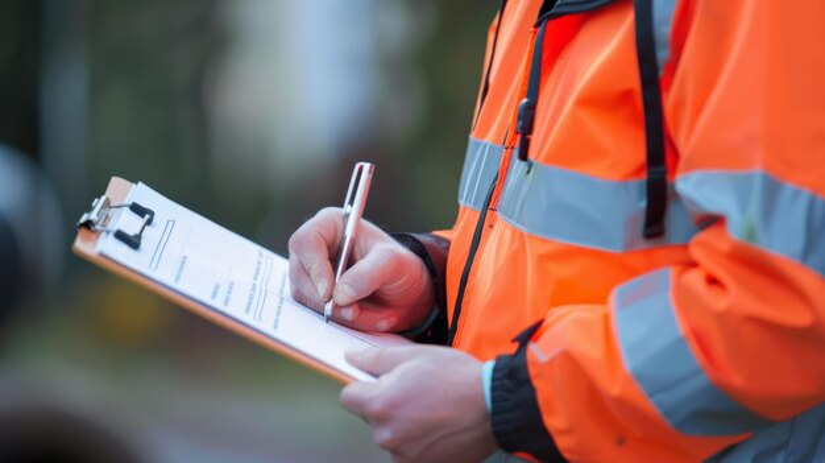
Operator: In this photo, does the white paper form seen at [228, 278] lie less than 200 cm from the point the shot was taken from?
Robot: Yes
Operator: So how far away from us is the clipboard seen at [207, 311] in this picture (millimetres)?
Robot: 957 mm
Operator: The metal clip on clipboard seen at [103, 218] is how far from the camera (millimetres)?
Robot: 1038 mm
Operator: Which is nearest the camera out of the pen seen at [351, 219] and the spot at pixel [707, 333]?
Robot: The spot at pixel [707, 333]
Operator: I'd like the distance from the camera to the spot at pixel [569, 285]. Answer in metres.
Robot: 0.978 m
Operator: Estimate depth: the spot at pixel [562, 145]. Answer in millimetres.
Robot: 979 mm
